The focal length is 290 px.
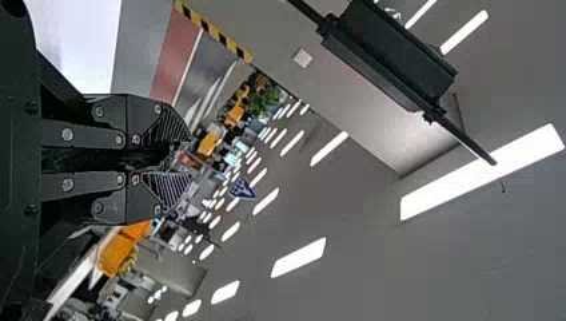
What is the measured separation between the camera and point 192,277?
7.389 meters

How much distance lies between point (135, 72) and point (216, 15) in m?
0.978

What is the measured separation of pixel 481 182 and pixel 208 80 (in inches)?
191.87

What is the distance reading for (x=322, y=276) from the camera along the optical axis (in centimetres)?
313.1

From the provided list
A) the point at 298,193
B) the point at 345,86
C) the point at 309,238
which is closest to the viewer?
the point at 345,86

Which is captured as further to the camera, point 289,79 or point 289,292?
point 289,292

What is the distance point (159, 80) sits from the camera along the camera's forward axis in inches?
133.90

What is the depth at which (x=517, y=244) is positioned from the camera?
62.70 inches

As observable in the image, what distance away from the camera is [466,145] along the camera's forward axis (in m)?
1.673

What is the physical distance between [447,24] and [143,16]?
4186mm

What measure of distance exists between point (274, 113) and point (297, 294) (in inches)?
376.87

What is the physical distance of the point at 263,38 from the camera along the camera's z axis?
7.968 ft

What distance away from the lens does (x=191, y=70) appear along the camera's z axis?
4220 millimetres

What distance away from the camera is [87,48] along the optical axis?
0.541 meters

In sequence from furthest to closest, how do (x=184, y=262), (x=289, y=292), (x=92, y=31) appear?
(x=184, y=262), (x=289, y=292), (x=92, y=31)

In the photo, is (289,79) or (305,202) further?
(305,202)

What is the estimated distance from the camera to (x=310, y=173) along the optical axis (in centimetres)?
564.3

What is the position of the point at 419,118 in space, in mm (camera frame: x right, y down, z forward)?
(1173, -352, 2475)

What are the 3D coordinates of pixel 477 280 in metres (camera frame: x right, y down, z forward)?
(1.128, 0.704, 1.665)

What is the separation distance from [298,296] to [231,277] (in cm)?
282.2

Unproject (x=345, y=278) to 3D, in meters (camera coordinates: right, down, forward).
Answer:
(0.593, 1.150, 2.770)

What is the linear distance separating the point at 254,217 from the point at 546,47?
6.012m

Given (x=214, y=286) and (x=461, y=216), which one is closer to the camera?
(x=461, y=216)
